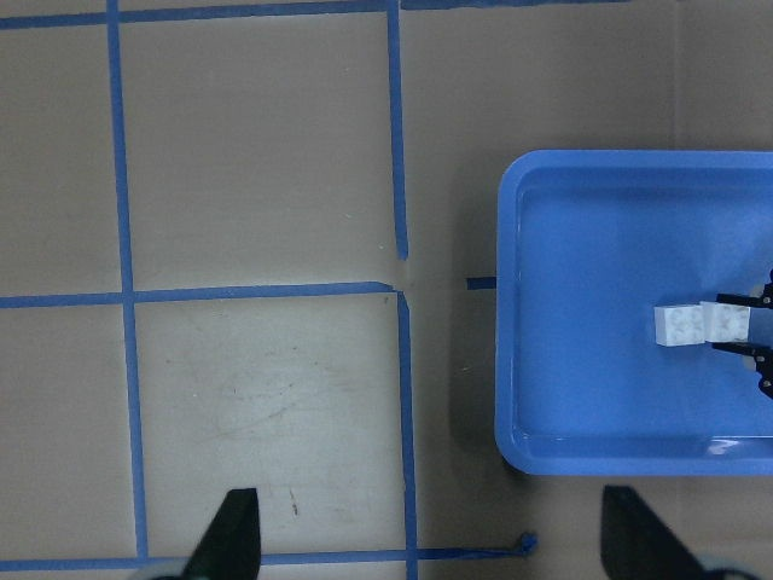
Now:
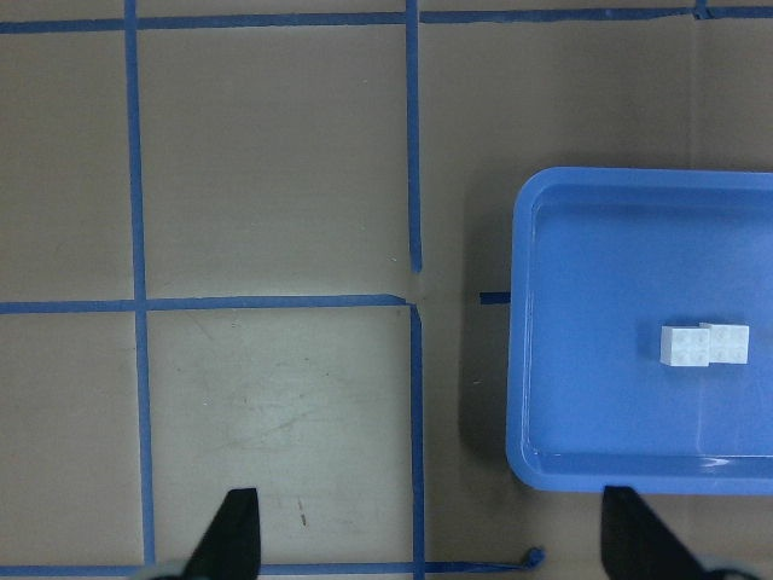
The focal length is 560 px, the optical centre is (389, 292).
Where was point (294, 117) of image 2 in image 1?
[277, 107]
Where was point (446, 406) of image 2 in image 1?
[435, 392]
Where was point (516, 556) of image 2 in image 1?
[509, 541]
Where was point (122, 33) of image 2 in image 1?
[104, 26]
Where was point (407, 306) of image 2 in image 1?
[394, 293]
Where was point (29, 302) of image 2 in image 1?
[17, 297]
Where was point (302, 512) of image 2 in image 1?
[294, 502]
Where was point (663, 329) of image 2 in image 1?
[656, 309]
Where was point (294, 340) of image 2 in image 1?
[282, 329]
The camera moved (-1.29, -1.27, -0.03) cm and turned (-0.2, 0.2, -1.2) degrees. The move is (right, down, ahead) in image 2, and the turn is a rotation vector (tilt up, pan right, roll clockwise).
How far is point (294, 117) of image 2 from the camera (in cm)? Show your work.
In image 1: (277, 107)
Lens distortion: small
With the camera's turn undone = (277, 107) rotated by (0.2, -0.2, 1.2) degrees = (279, 102)
Shift in x = 279 - 294 = -15 px
Pixels from centre = 279 - 389 = -110 px
Depth = (focal length * move right - pixels from centre * move ahead) / shift = (560 * (-1.29) - (-110) * (-0.03)) / (-15) = (-722.4 - 3.3) / (-15) = -725.7 / (-15) = 48.4 cm
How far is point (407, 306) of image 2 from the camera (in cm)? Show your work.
In image 1: (394, 293)
Lens distortion: small
With the camera's turn undone = (394, 293) rotated by (0.2, -0.2, 1.2) degrees = (392, 291)
Shift in x = 392 - 407 = -15 px
Pixels from centre = 392 - 389 = 3 px
Depth = (focal length * move right - pixels from centre * move ahead) / shift = (560 * (-1.29) - 3 * (-0.03)) / (-15) = (-722.4 - (-0.09)) / (-15) = -722.31 / (-15) = 48.2 cm
